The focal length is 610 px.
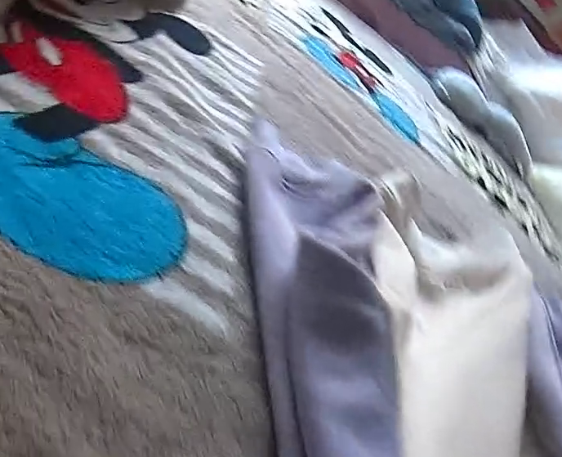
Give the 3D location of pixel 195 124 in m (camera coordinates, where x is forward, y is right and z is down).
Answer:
(0.348, -0.049, -0.061)

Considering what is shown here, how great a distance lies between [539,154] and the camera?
126.9cm

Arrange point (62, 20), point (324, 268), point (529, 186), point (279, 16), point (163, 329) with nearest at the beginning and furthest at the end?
point (163, 329), point (324, 268), point (62, 20), point (279, 16), point (529, 186)

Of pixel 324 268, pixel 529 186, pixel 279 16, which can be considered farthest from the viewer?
pixel 529 186

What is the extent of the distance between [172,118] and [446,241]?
11.27 inches

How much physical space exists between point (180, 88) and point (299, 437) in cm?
23.8

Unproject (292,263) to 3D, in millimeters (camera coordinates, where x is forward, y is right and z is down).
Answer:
(271, 5, 15)

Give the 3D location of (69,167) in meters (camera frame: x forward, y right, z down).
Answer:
(0.248, -0.089, -0.028)

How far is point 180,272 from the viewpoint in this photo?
24.6 cm

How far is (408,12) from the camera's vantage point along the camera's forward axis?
1255 mm

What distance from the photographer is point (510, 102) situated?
132.0cm

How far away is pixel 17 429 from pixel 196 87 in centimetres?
28.1

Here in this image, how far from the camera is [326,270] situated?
26.9 centimetres

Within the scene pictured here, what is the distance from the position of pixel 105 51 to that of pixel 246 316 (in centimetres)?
19.1

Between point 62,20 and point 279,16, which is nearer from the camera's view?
point 62,20

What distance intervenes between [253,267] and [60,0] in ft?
0.75

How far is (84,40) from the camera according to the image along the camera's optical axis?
13.34 inches

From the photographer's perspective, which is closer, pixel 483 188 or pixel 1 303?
pixel 1 303

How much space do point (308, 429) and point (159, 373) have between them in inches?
2.18

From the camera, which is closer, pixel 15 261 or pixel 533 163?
pixel 15 261

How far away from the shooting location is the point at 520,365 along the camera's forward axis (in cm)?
32.2

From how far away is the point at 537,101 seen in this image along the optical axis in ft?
4.27

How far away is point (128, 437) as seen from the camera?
0.575ft
